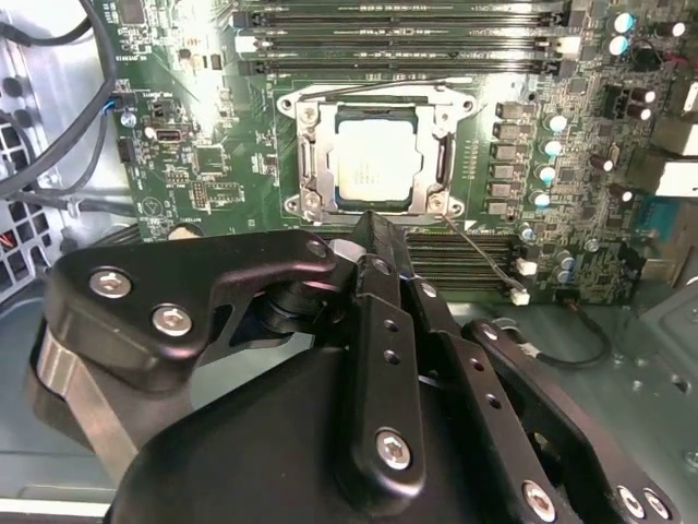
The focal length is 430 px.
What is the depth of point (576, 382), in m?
0.215
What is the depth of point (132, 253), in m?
0.078
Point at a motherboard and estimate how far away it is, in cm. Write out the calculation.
Position in the image: (497, 117)
Endpoints: (119, 151), (689, 151)
Apparent size = 689 - 119 = 570 px
Actual size ~ 29.2 cm
Depth = focal length * actual size / apparent size = 430 * 29.2 / 570 = 22.0 cm
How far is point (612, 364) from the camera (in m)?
0.225
